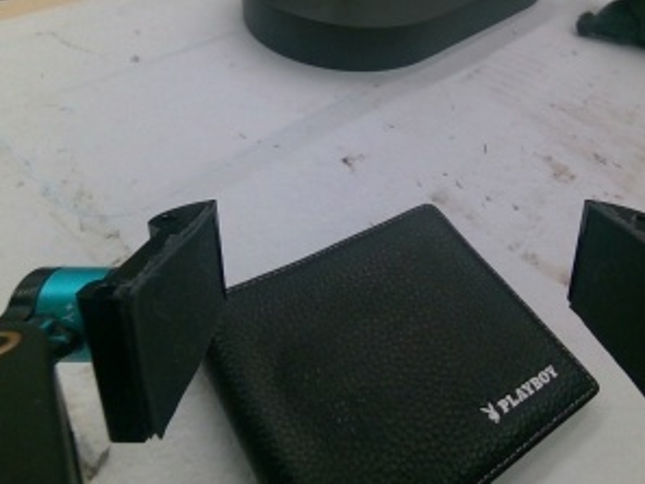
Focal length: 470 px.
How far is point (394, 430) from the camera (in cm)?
14.4
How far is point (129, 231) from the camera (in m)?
0.202
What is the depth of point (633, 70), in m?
0.343
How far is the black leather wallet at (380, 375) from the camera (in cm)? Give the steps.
Actual size ≈ 11.1 cm
Edge pixels: (239, 437), (530, 311)
Apparent size = √((530 - 239)² + (437 - 311)²) = 317 px
Distance = focal length · actual size / apparent size = 470 · 11.1 / 317 = 16.5 cm
